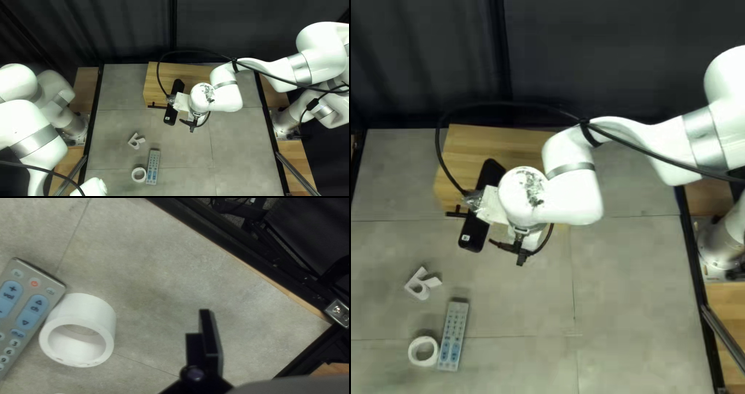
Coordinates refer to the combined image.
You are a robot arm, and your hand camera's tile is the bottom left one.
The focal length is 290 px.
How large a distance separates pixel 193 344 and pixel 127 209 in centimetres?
15.5

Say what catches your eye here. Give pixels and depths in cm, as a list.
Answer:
- table (148, 274): 27.7 cm
- remote (4, 323): 26.6 cm

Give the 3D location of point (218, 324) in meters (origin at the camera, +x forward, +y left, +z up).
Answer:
(0.317, -0.049, -0.032)

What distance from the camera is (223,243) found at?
0.871ft

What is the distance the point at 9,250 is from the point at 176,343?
7.31 inches

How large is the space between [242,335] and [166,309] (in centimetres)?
9.7

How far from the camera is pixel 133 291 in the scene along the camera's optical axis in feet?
0.936

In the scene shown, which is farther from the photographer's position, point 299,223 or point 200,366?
point 299,223

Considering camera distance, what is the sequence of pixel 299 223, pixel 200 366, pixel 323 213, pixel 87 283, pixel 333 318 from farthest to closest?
pixel 299 223
pixel 323 213
pixel 333 318
pixel 87 283
pixel 200 366

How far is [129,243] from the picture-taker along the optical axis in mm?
259

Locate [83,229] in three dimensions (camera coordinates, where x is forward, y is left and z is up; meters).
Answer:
(0.249, 0.076, 0.055)

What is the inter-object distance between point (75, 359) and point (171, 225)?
0.507 feet

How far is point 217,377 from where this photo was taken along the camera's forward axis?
3.99 inches

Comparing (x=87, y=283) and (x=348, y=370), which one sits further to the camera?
(x=348, y=370)

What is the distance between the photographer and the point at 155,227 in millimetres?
253

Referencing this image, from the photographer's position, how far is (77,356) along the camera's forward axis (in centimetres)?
28.0

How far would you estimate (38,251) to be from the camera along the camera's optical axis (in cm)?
25.6

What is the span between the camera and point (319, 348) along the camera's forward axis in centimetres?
33.1
